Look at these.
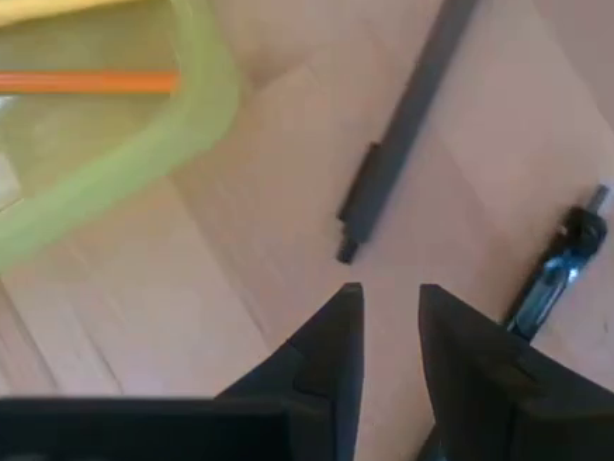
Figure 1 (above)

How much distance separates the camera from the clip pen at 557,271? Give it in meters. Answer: 0.139
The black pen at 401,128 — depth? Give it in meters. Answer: 0.150
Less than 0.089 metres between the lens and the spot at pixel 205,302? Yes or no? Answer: no
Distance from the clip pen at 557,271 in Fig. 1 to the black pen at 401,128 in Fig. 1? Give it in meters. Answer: 0.069
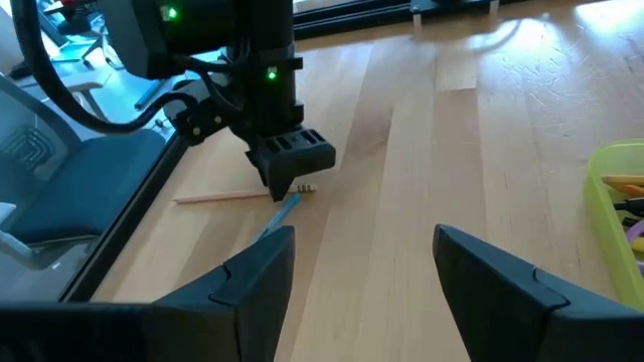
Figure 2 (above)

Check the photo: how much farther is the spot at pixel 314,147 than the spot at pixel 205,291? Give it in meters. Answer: 0.197
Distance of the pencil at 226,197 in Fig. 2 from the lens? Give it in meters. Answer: 0.381
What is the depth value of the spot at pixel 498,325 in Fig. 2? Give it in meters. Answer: 0.071
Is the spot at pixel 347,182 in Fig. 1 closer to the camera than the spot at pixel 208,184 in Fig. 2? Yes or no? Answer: yes
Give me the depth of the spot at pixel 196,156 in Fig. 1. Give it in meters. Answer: 0.178
